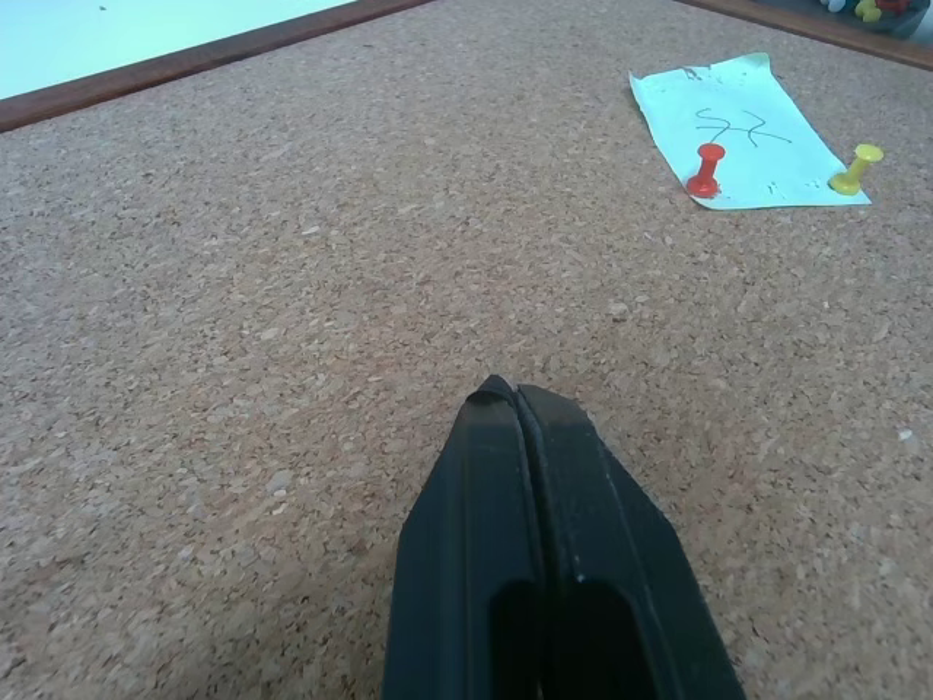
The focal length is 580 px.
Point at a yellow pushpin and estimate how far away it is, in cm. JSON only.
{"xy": [859, 166], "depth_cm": 15.6}
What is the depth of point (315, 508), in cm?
9.5
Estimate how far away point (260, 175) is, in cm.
16.0
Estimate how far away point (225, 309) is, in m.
0.125
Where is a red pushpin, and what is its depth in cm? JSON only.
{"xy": [707, 166], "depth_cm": 15.3}
